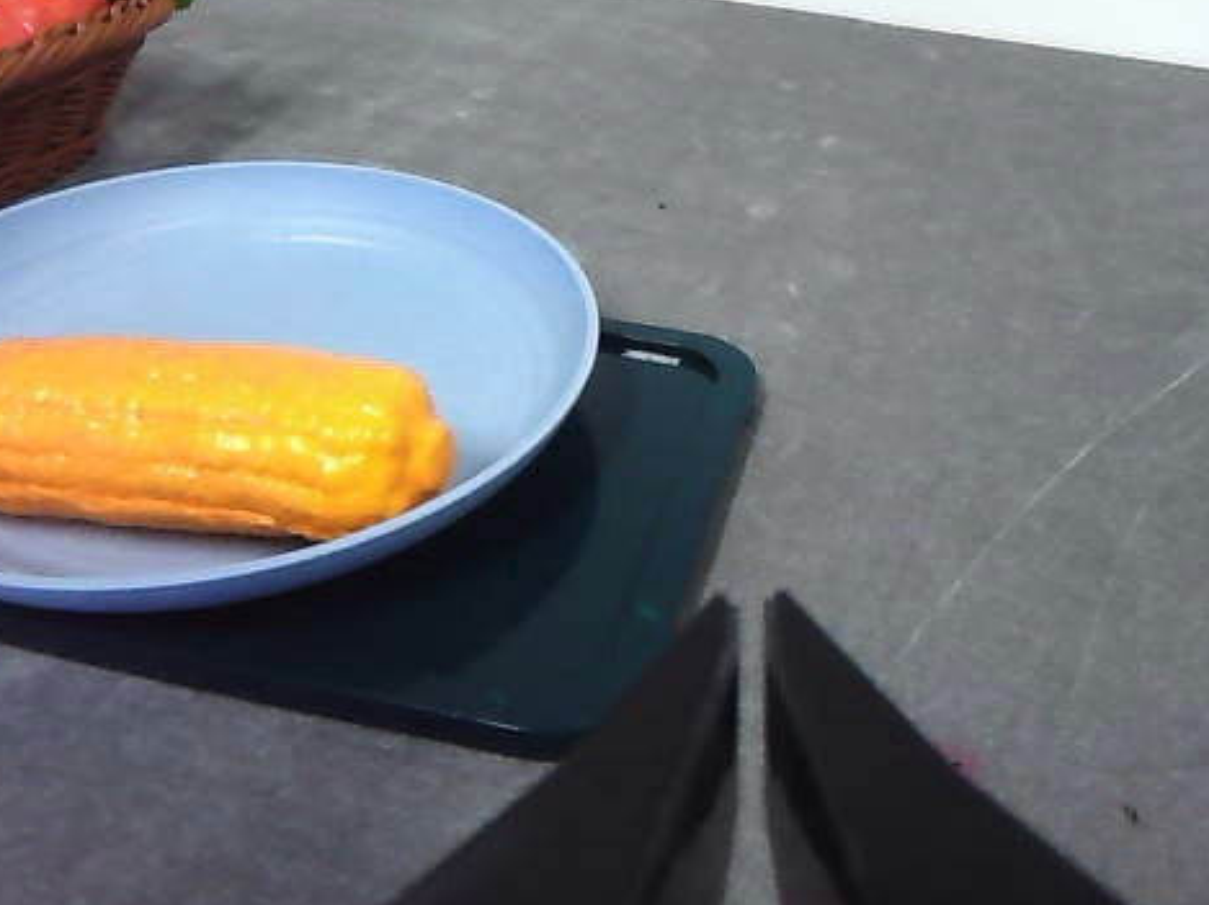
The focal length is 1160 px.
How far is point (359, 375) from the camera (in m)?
0.271
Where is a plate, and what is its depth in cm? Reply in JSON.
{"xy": [406, 269], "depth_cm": 38.0}
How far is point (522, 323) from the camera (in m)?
0.355
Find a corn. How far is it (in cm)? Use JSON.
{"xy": [204, 437], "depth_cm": 25.7}
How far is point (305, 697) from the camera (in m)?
0.251
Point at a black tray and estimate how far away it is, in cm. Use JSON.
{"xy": [498, 635], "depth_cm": 26.9}
